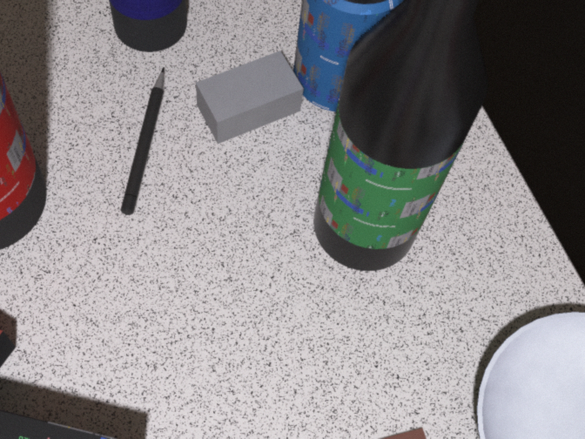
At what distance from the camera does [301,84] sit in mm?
642

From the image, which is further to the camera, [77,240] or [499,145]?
[499,145]

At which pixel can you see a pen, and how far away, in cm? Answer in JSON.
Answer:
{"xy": [143, 147], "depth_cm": 61.6}

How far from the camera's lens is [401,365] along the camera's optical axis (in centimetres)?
56.8

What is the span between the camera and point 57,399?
541 mm

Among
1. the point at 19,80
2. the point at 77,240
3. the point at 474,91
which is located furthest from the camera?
the point at 19,80

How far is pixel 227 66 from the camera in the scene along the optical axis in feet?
2.181

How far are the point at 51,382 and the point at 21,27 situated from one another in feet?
0.974

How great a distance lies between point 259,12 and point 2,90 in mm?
270

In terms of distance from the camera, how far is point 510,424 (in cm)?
54.9

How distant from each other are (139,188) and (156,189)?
0.040ft

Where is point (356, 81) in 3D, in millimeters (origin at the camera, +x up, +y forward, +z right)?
(72, 434, 33)

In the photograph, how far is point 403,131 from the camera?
429 mm

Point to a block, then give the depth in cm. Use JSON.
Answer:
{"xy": [249, 97], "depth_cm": 61.7}

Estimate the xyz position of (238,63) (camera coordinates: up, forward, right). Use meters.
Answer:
(0.126, 0.667, -0.044)

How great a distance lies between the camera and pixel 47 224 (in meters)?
0.594

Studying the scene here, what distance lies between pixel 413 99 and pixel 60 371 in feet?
0.982

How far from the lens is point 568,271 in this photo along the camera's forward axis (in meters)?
0.608
